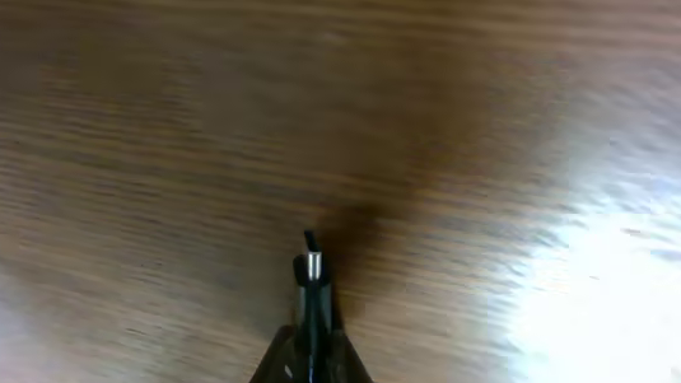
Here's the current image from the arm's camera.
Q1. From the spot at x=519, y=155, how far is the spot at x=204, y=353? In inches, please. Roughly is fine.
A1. 4 in

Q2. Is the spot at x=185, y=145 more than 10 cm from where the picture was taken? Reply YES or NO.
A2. NO

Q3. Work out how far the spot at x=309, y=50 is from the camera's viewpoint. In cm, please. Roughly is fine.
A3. 7 cm

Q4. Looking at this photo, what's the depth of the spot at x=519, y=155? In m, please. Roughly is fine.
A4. 0.07 m

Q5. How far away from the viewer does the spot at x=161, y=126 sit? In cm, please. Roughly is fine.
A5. 8 cm

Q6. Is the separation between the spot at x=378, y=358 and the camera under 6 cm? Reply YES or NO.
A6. NO

